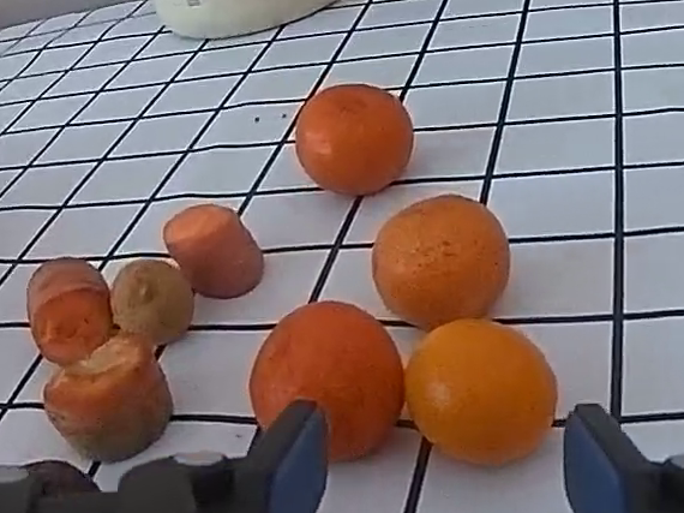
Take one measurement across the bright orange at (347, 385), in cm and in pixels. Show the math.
Physical size ≈ 3.7 cm
Edge pixels: (262, 342), (399, 412)
Size in the image = √((399 − 262)² + (412 − 342)²) = 154 px
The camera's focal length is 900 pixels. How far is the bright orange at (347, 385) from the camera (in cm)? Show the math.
Depth = focal length × physical size / size in the image = 900 × 3.7 / 154 = 21.6 cm
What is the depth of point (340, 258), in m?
0.297
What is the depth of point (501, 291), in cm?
25.1
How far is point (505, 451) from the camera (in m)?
0.202
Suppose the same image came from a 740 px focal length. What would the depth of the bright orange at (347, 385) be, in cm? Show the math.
Depth = focal length × physical size / size in the image = 740 × 3.7 / 154 = 17.8 cm
